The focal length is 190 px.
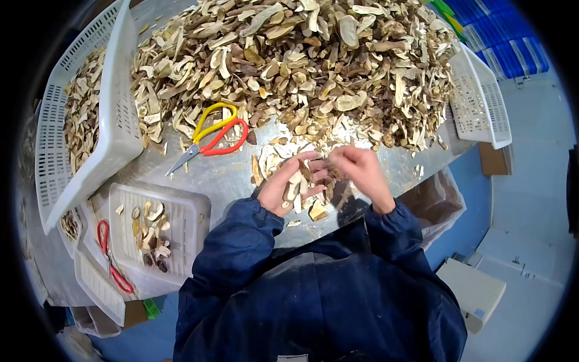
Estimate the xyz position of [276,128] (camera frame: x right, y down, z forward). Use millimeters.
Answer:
(-47, -130, 367)

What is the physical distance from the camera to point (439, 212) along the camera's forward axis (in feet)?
2.368

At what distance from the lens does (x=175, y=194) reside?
333mm

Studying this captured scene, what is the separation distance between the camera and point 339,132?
15.73 inches

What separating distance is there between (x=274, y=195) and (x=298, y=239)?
0.138 meters

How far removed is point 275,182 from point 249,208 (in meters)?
0.061

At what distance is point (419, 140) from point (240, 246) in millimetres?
519

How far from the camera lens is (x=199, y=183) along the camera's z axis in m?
0.343

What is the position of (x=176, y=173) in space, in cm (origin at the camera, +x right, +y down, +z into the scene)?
(-25.9, -4.0, 33.0)

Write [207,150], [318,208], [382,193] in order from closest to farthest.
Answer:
[382,193] → [207,150] → [318,208]

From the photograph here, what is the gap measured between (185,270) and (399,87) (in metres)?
0.626

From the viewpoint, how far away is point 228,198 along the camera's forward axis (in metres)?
0.361

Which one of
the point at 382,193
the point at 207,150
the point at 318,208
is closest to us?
the point at 382,193

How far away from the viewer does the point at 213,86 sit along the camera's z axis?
26.8 cm

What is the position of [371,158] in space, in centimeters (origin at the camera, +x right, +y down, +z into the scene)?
(11.8, -5.5, 28.6)

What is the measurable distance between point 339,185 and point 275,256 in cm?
21.4

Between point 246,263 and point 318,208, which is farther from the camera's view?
point 318,208

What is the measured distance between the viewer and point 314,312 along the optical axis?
0.192 metres

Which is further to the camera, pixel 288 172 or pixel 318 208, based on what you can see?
pixel 318 208

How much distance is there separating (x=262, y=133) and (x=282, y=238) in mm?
228

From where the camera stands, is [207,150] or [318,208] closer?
[207,150]

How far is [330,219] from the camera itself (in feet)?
1.348

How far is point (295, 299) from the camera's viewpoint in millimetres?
210
